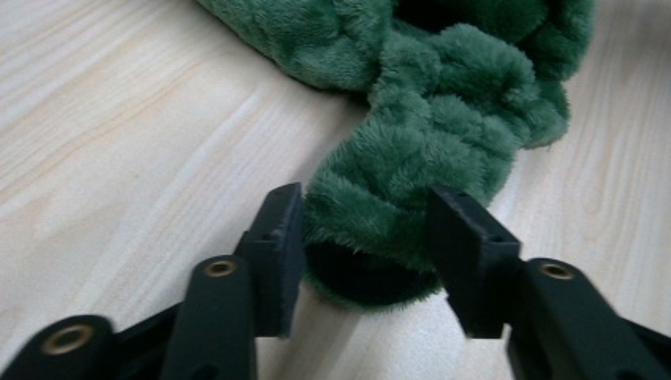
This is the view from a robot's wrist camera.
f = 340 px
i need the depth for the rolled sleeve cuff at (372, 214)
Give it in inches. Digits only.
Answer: 3.8
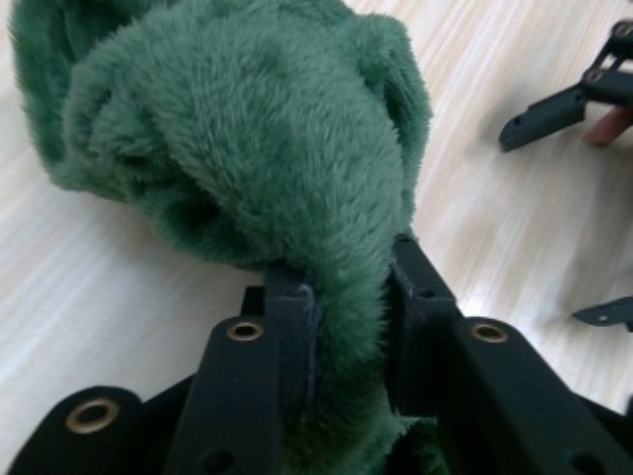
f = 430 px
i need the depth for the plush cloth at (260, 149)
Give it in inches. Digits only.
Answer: 3.2
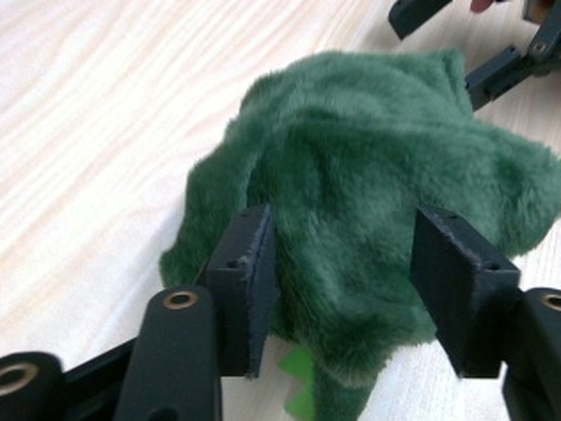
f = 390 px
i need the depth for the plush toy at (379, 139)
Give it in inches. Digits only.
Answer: 4.9
